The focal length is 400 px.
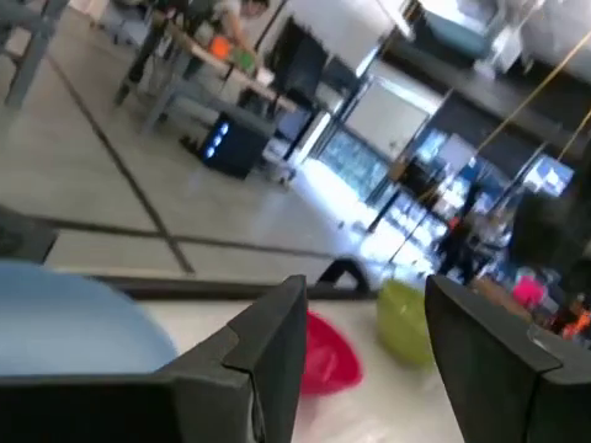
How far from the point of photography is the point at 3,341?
277 millimetres

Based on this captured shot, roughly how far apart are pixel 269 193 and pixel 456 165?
1.987 m

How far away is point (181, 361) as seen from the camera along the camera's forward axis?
0.210 feet

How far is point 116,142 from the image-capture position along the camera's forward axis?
9.176 feet

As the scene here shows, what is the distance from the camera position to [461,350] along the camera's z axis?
0.080m

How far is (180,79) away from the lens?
303.8 cm

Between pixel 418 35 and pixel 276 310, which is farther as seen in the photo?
pixel 418 35

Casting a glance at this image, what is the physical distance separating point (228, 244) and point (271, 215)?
0.900 m

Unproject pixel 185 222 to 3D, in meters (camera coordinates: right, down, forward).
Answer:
(-0.641, 0.004, 2.407)

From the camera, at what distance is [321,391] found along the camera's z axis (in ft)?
1.363

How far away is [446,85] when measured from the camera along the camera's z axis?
4432 mm

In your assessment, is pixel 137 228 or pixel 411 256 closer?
pixel 137 228

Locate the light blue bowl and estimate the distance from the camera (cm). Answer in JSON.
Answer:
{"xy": [44, 323], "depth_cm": 30.3}

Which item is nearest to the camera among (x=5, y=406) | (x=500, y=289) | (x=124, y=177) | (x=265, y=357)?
(x=5, y=406)

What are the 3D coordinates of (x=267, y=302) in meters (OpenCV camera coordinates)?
(-0.006, 0.018, 0.087)

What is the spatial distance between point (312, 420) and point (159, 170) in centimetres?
264.2

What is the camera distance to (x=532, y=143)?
12.788 ft

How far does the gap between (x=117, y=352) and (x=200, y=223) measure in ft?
7.380
